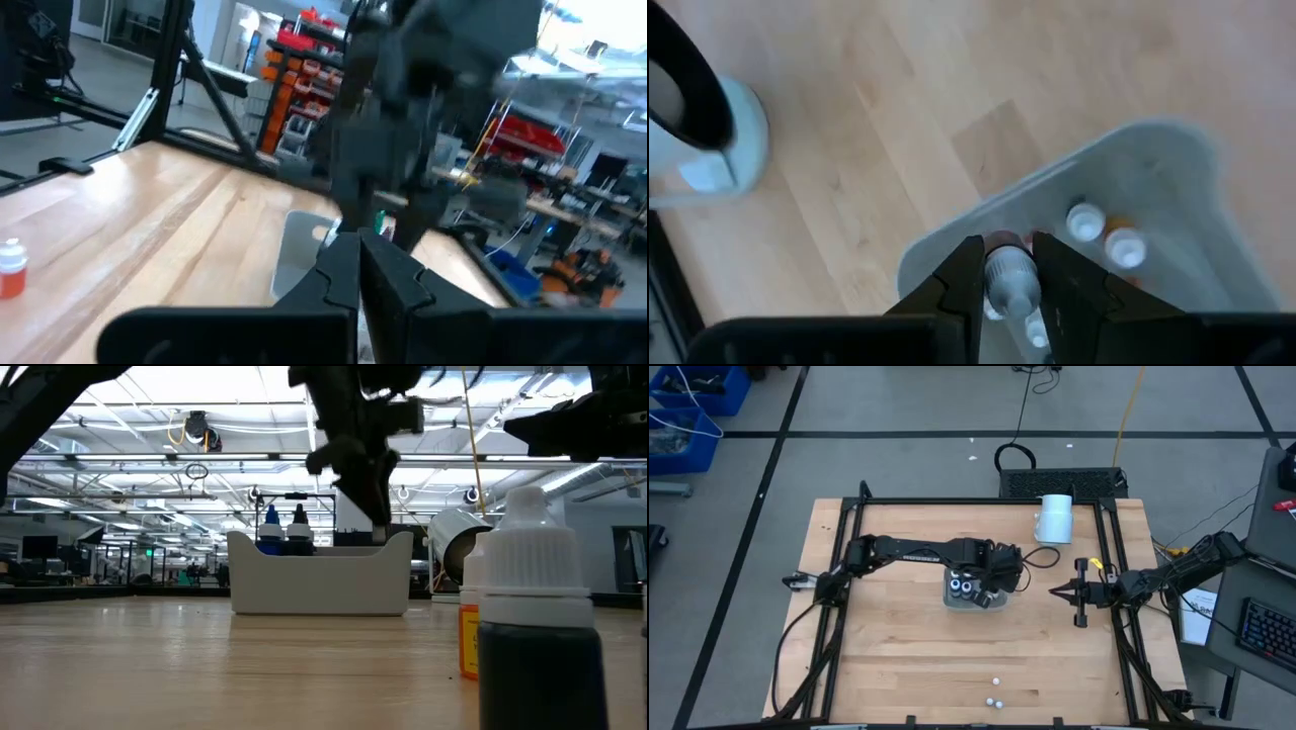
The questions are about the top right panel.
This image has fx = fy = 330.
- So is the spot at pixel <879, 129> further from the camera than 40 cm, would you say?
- no
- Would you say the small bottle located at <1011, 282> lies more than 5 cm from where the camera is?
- yes
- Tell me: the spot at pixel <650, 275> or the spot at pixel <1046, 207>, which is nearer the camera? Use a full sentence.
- For the spot at pixel <650, 275> versus the spot at pixel <1046, 207>, closer to the camera is the spot at pixel <1046, 207>.
